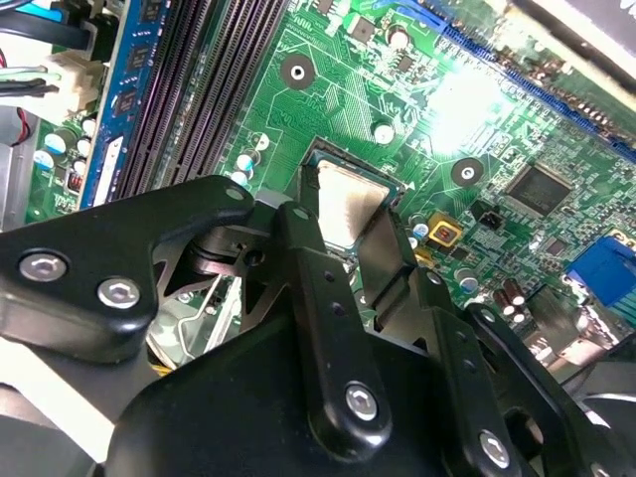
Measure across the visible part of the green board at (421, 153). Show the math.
Real span ≈ 15.1 cm
Edge pixels: (261, 67), (590, 244)
Span in the image = √((590 − 261)² + (244 − 67)²) = 374 px
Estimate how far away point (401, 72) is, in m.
0.135
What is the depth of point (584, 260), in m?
0.165
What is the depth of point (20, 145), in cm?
16.4
